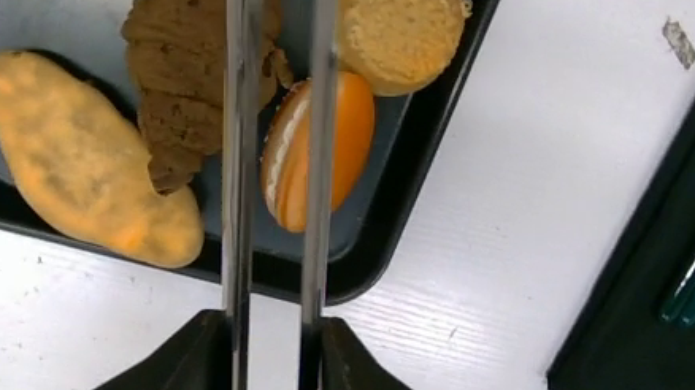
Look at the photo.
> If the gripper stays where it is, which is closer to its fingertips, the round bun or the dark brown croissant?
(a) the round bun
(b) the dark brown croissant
(b)
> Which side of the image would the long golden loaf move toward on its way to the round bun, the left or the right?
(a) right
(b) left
(a)
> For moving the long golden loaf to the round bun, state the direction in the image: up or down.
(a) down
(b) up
(b)
